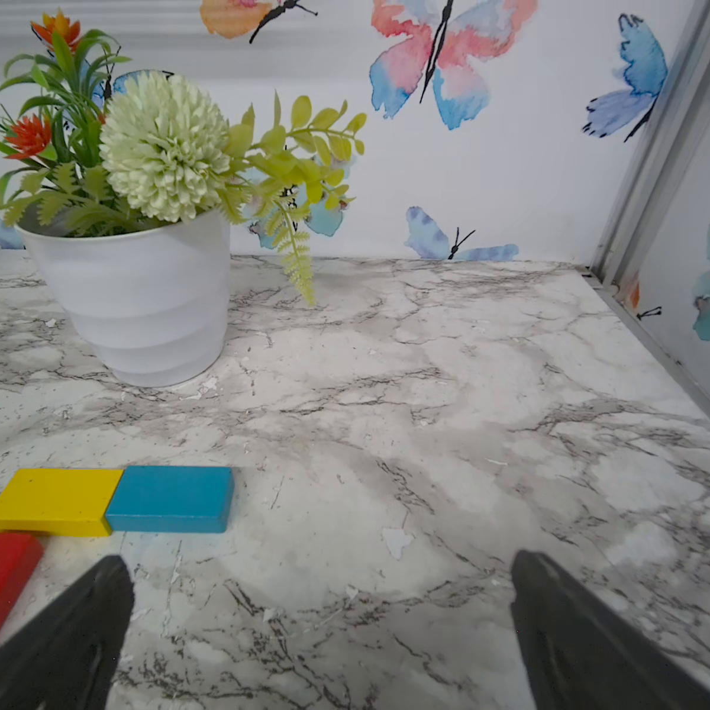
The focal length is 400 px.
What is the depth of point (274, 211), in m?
0.252
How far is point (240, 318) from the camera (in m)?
0.364
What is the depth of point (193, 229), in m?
0.227
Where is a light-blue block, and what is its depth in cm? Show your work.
Position in the image: (165, 499)
Endpoints: (112, 498), (231, 500)
Size in the image = √((231 - 112)² + (500 - 498)²) = 119 px
Physical size ≈ 6.2 cm
Distance from the camera = focal length · physical size / size in the image = 400 · 6.2 / 119 = 20.8 cm
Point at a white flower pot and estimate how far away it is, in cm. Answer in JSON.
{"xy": [142, 289], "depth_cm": 23.1}
